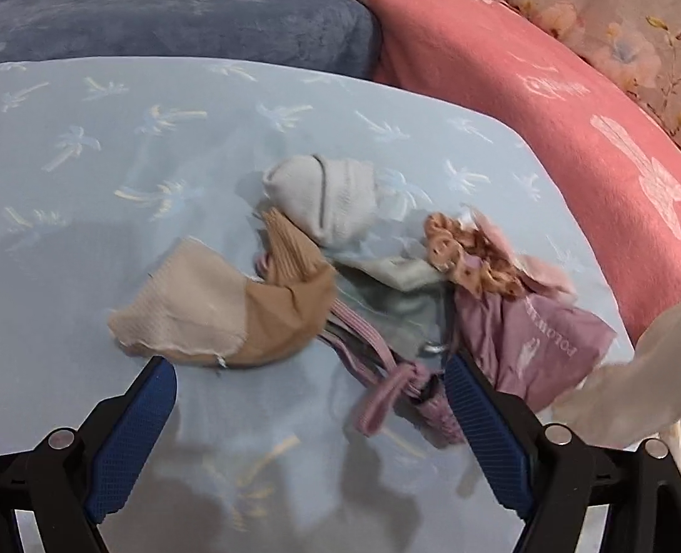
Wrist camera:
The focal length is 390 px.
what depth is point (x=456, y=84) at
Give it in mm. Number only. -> 510
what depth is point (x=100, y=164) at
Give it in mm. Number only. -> 216
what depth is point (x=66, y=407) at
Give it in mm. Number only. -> 138
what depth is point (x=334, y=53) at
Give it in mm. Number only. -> 582
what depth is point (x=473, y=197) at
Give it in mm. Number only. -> 309
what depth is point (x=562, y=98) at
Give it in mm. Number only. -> 450
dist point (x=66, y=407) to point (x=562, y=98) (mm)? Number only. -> 636
